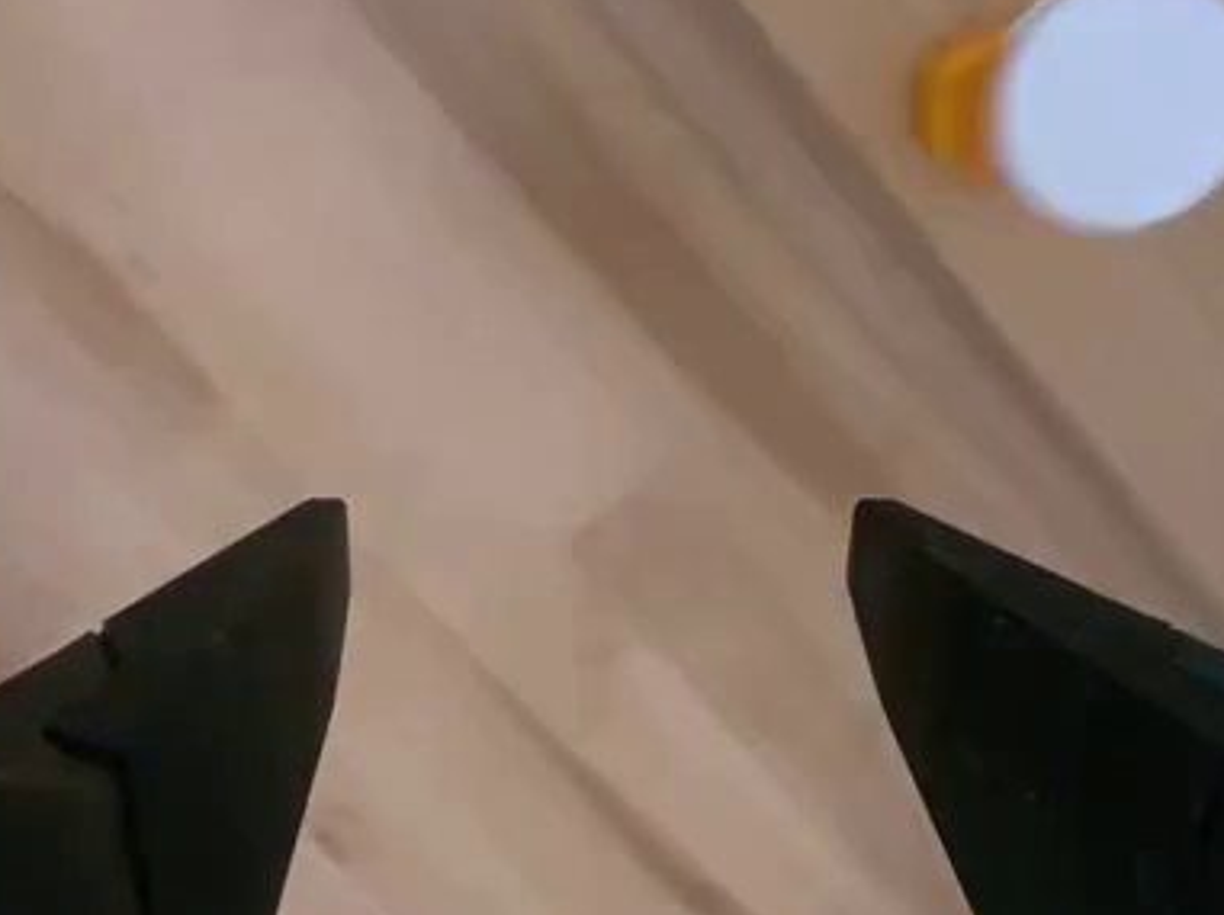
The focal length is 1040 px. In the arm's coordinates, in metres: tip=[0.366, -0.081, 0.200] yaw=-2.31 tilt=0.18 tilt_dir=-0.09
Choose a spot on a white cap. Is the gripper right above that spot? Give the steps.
White cap: pixel (1132, 113)
Spot straight below the gripper: (623, 280)
Gap right in the image: about 0.090 m
Gap up in the image: about 0.045 m
Image right, in the arm's axes = (cos(yaw), sin(yaw)) = (cos(-2.31), sin(-2.31)) = (-0.674, -0.739)
Image up, in the arm's axes = (-sin(yaw), cos(yaw)) = (0.739, -0.674)
Move = gap right * image right + gap up * image up = 0.090 * (-0.674, -0.739) + 0.045 * (0.739, -0.674) = (-0.027, -0.097) m
New position = tip + move = (0.366, -0.081) + (-0.027, -0.097) = (0.339, -0.178) m
Length of the move = sqrt((-0.027)^2 + (-0.097)^2) = 0.101 m
Lined up (within 0.02 m)? 0.101 >= 0.02, so no
